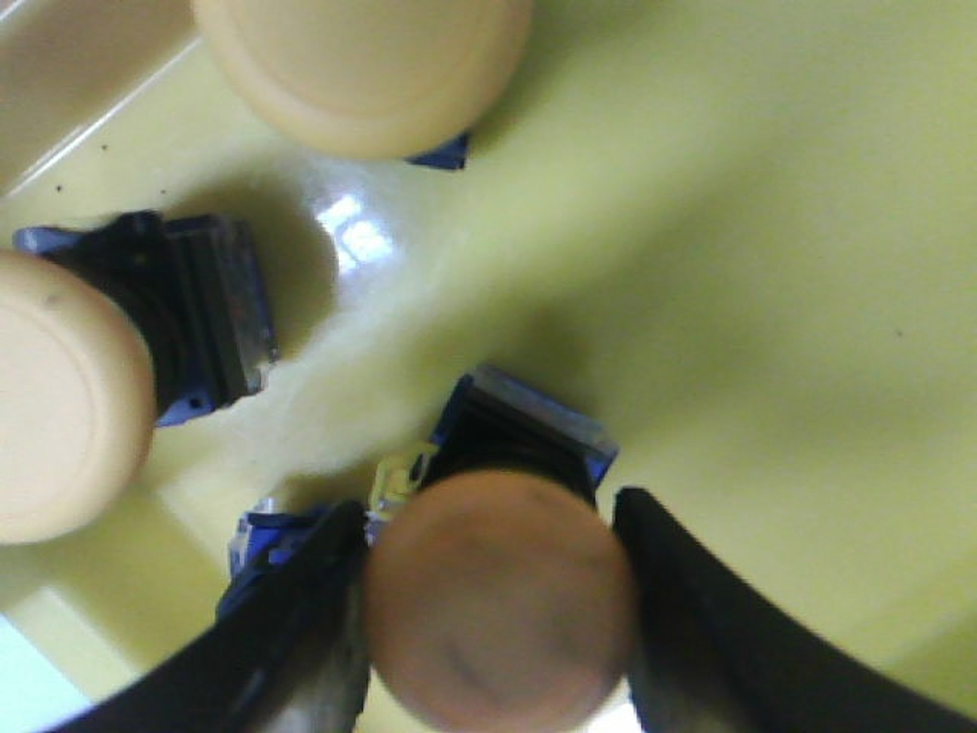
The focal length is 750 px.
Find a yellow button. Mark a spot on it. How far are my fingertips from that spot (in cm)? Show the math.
Where the fingertips would meet: at (502, 555), depth ≈ 11.7 cm
Yellow button: at (77, 365), depth ≈ 9.5 cm
Forward = object depth - fingertip depth = 9.5 - 11.7 = -2.2 cm
Right of the fingertips ≈ -5.4 cm
Down from the fingertips ≈ -3.0 cm
Total distance = √(forward² + right² + down²) = √((-2.2)² + (-5.4)² + (-3.0)²) = 6.6 cm
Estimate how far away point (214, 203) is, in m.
0.17
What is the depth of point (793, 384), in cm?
17.8
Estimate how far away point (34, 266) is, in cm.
9.5
